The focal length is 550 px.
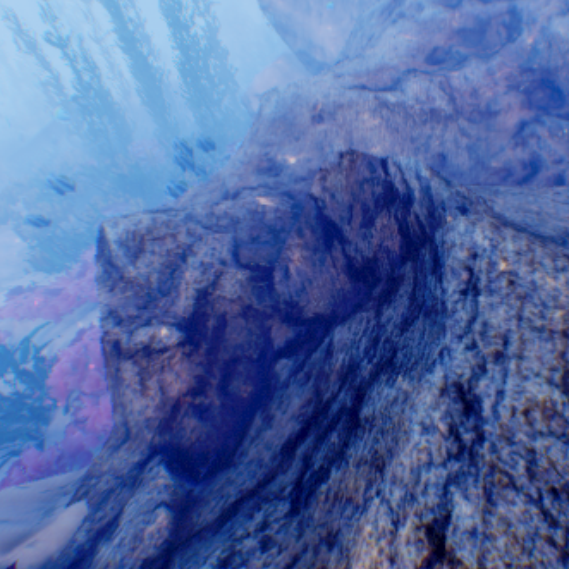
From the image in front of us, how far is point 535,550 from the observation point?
2467mm

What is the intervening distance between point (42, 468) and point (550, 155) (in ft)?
27.4

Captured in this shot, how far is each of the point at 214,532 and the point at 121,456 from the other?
1.96m

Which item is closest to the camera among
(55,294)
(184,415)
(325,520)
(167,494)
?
(325,520)

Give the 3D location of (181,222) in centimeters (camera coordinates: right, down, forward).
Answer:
(-107, -69, 638)

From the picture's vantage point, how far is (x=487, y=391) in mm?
2974

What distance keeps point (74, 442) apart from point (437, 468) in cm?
786

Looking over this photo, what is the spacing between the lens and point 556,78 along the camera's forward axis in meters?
7.81

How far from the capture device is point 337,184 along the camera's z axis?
5522 millimetres

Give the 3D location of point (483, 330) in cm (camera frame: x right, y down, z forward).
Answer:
(123, 28, 322)

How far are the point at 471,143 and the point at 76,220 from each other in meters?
15.8

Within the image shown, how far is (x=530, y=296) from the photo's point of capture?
10.8ft

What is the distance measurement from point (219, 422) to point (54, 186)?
10052 mm

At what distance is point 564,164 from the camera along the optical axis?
6.75 m

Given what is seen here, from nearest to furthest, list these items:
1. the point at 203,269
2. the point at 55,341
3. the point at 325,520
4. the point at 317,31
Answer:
1. the point at 325,520
2. the point at 203,269
3. the point at 55,341
4. the point at 317,31

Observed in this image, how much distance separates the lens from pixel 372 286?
16.7 ft

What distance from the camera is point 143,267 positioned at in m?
5.97

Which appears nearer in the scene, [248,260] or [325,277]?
[325,277]

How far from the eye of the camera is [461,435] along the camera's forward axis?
288 centimetres

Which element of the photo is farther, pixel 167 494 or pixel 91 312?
pixel 91 312

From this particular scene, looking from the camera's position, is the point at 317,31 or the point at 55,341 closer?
the point at 55,341

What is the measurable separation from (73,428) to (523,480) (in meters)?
8.69

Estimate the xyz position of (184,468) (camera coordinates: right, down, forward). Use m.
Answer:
(-0.78, 1.54, 4.88)
